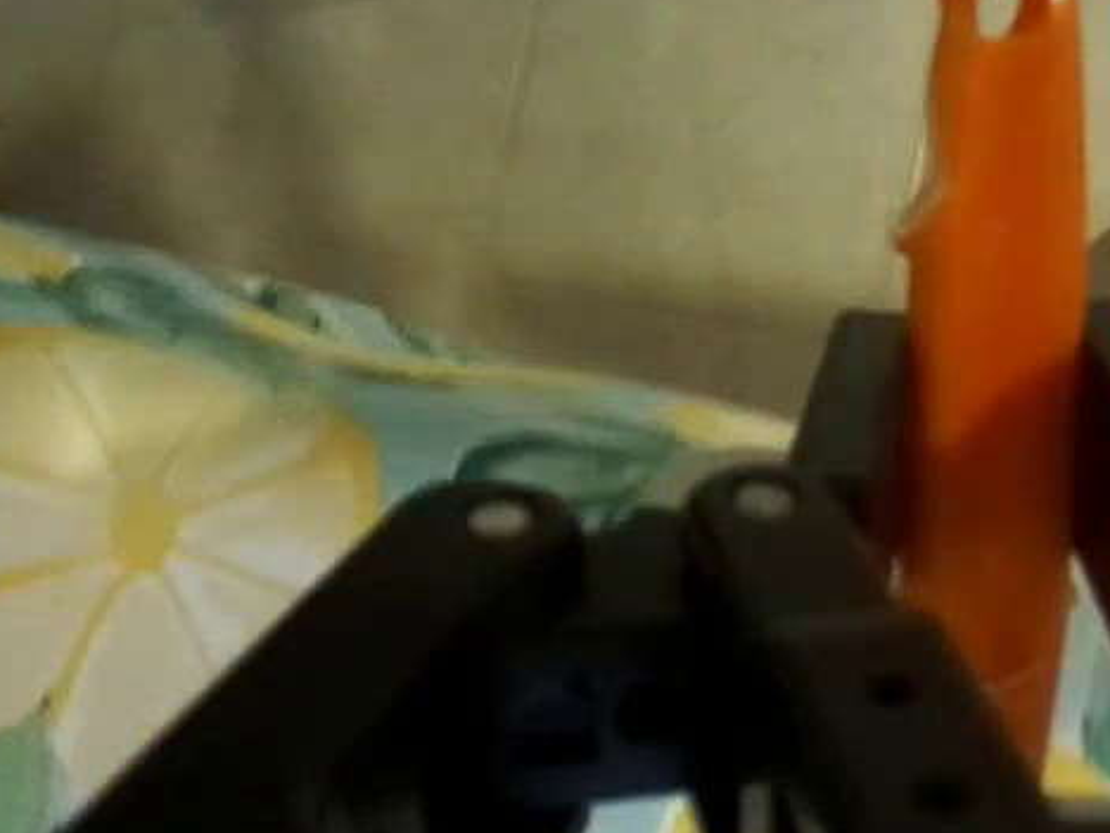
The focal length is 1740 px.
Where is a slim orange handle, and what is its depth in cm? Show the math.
Position in the image: (999, 210)
Edge pixels: (909, 308), (1082, 318)
Apparent size = √((1082 − 909)² + (318 − 308)²) = 173 px
Physical size ≈ 1.5 cm
Distance = focal length × physical size ÷ apparent size = 1740 × 1.5 ÷ 173 = 15.1 cm
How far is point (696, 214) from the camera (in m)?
1.01
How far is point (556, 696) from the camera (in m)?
0.11
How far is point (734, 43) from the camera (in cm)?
101.0
